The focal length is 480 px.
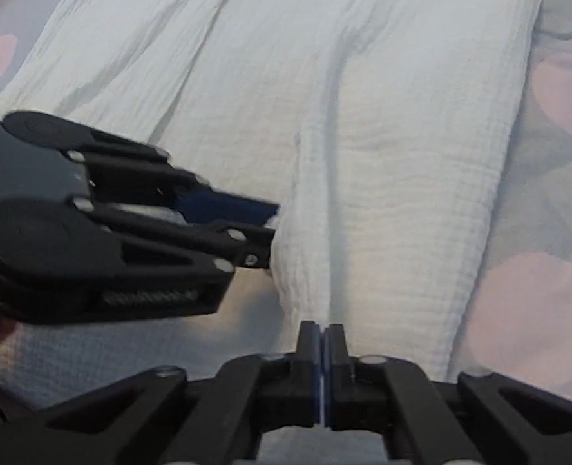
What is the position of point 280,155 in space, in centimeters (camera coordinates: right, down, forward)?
(-0.3, -4.3, 26.9)

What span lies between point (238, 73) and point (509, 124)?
0.172 m

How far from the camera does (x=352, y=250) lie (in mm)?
210

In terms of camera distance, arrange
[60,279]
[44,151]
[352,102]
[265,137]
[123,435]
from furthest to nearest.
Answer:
[265,137] → [352,102] → [44,151] → [60,279] → [123,435]

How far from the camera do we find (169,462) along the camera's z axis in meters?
0.061

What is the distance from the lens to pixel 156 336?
0.794 feet

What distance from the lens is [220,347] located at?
232 millimetres

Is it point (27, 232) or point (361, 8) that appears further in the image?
point (361, 8)

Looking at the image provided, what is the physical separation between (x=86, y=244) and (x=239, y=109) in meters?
0.169

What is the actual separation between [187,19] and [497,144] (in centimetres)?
24.3

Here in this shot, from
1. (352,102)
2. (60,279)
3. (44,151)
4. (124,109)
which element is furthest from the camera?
(124,109)

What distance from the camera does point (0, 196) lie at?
0.143 meters

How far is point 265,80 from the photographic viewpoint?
0.295 m

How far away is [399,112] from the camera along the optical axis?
0.238 m

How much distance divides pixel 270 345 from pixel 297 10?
0.764 ft

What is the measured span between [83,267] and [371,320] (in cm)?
11.0

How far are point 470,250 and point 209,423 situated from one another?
0.161 m

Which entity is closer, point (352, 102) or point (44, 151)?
point (44, 151)

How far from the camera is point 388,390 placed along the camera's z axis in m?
0.090

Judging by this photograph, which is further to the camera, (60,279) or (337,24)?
(337,24)

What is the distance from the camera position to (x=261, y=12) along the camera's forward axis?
1.071 ft

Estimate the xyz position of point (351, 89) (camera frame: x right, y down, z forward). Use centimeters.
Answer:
(3.5, -7.8, 25.4)

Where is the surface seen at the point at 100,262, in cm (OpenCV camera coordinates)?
(-5.7, 0.9, 13.9)
